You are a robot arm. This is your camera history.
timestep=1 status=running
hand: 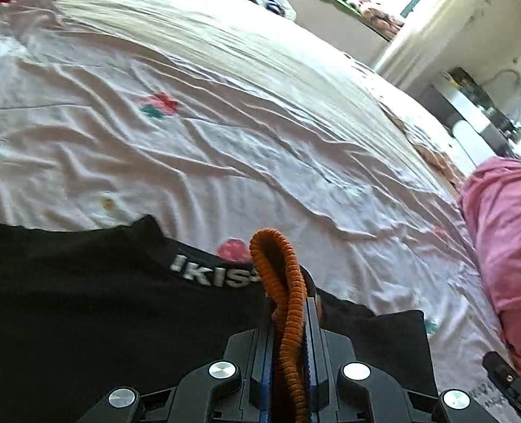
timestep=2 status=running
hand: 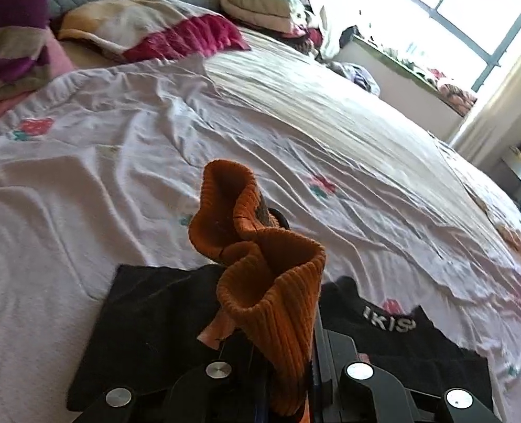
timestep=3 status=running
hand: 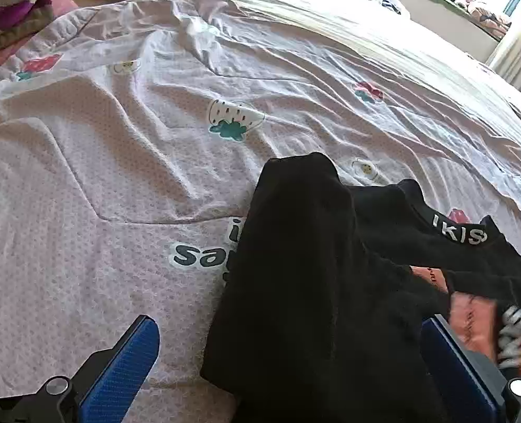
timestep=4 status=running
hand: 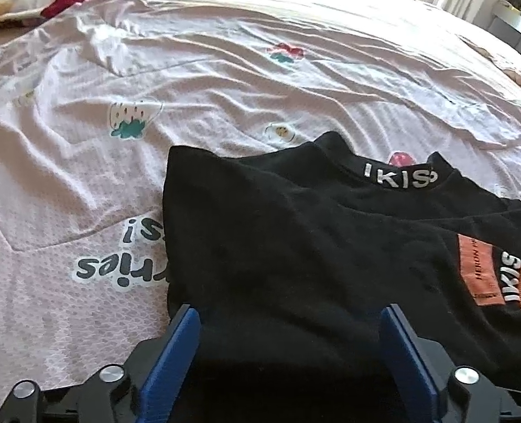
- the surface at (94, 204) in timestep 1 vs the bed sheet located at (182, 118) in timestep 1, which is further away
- That would be the bed sheet located at (182, 118) in timestep 1.
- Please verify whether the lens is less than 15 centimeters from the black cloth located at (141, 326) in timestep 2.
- No.
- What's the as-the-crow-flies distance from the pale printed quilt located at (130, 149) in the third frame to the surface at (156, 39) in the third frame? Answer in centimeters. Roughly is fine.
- I get 22 centimeters.
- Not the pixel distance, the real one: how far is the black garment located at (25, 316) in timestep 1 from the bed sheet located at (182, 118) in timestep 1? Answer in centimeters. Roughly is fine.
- It's about 34 centimeters.
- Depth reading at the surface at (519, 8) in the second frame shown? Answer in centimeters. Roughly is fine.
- Estimated at 214 centimeters.
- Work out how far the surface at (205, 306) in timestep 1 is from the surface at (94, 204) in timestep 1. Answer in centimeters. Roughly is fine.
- It's about 15 centimeters.
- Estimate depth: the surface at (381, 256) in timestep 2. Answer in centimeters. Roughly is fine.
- 49 centimeters from the camera.
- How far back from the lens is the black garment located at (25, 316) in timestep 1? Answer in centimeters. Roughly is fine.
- Estimated at 17 centimeters.
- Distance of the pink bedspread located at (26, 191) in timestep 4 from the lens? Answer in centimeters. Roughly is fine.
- The depth is 22 centimeters.
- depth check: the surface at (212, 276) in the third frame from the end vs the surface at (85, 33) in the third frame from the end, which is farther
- The surface at (85, 33) in the third frame from the end.
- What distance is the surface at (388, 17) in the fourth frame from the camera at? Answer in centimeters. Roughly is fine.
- About 78 centimeters.
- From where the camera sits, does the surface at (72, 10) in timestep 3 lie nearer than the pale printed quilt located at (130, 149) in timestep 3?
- No.
